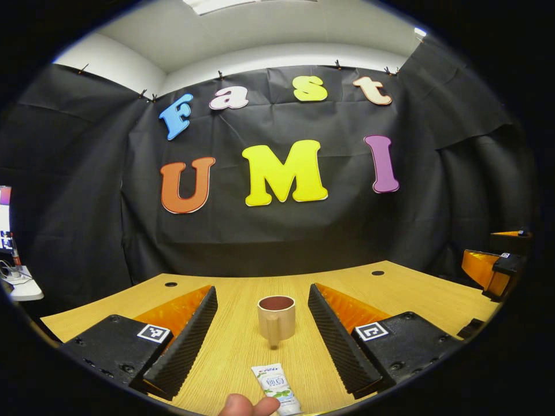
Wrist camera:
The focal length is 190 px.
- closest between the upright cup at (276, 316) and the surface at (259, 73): The upright cup at (276, 316)
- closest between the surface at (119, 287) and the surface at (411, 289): The surface at (411, 289)
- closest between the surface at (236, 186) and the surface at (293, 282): The surface at (293, 282)
